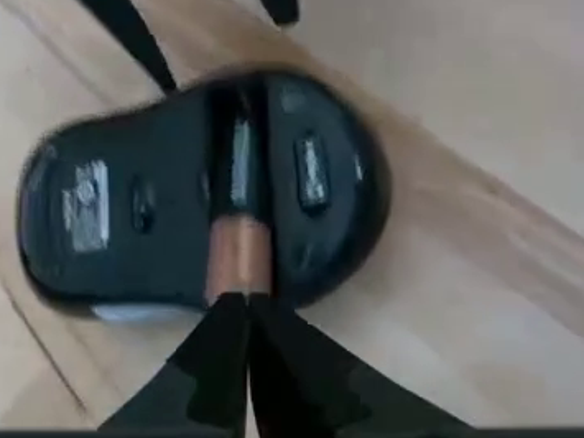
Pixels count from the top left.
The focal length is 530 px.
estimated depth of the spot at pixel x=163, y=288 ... 119 millimetres
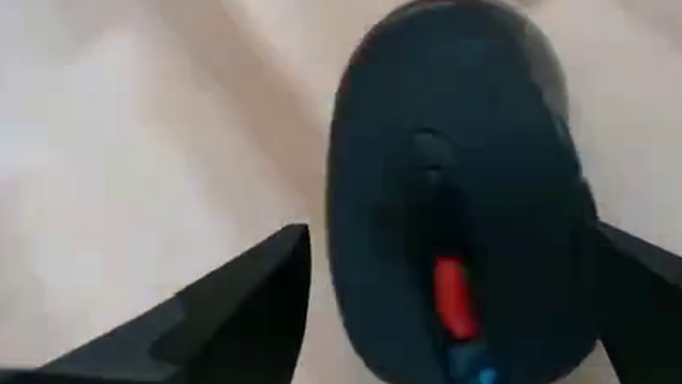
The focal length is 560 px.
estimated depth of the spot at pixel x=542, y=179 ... 101 millimetres
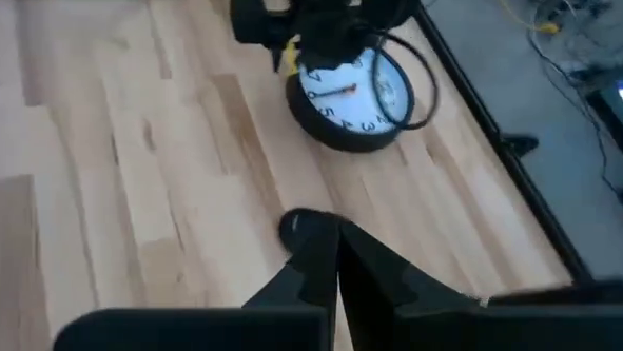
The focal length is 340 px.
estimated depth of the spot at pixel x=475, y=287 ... 482 millimetres
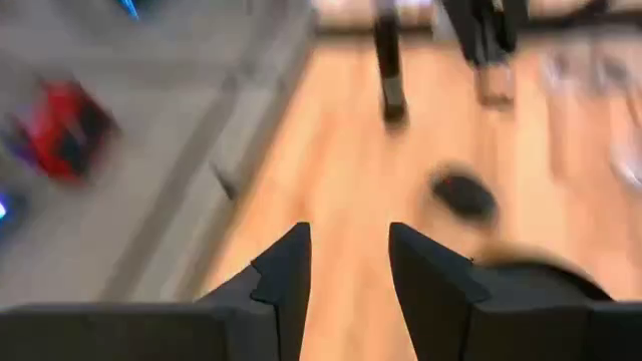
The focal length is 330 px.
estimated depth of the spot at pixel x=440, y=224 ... 500 millimetres
